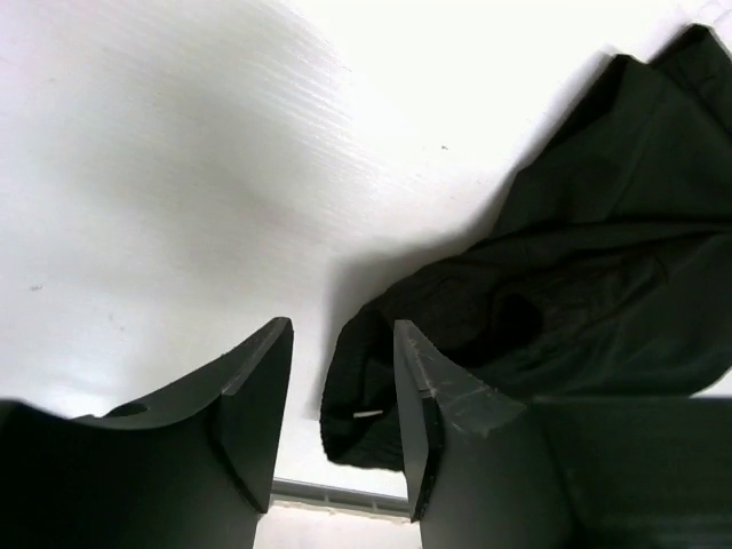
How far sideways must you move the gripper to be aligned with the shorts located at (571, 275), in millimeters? right by 128 millimeters
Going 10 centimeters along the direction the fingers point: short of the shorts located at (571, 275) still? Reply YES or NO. NO
